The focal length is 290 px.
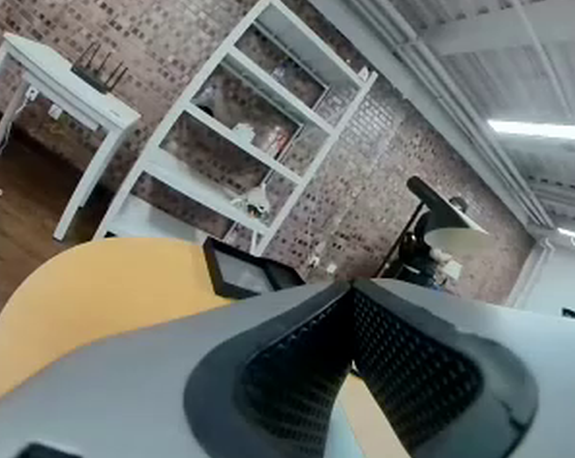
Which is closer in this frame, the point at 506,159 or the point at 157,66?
the point at 157,66

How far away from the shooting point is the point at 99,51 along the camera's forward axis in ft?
6.060

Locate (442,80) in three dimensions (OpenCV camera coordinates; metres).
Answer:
(1.504, -1.402, 2.326)

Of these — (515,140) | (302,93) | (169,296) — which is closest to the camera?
(169,296)

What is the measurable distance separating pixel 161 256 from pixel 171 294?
0.132 m

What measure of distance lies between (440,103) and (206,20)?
262.2 centimetres

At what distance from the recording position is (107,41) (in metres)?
1.833

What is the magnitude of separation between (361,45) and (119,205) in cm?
240.4

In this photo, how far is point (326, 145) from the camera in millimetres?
2008

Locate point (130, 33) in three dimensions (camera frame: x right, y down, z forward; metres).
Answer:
(-1.294, -1.370, 1.857)

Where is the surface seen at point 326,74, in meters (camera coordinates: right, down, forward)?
(0.286, -1.259, 2.164)

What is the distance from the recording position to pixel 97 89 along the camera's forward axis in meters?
1.602

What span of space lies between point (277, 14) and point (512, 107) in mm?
2773

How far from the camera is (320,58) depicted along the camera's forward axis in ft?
6.217

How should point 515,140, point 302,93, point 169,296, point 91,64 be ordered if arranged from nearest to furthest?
point 169,296 < point 91,64 < point 302,93 < point 515,140

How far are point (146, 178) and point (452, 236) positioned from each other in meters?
2.283

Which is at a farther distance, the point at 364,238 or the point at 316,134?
the point at 364,238

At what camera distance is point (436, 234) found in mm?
598

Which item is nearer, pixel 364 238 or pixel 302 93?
pixel 302 93

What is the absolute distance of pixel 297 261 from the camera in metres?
3.040

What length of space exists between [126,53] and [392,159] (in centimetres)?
268.5

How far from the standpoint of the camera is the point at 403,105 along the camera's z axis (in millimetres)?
2766

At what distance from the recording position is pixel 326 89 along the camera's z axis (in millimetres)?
2436
